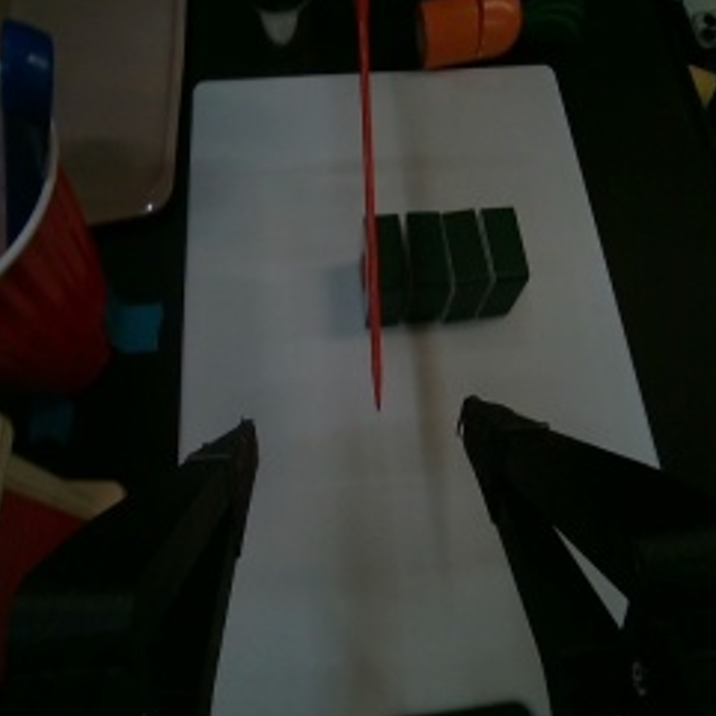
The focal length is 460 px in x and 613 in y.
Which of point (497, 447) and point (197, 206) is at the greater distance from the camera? point (197, 206)
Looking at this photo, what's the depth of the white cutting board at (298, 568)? 24.3 centimeters
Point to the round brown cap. can't see any round brown cap
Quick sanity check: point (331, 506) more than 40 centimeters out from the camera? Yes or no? no
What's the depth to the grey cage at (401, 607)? not in the image
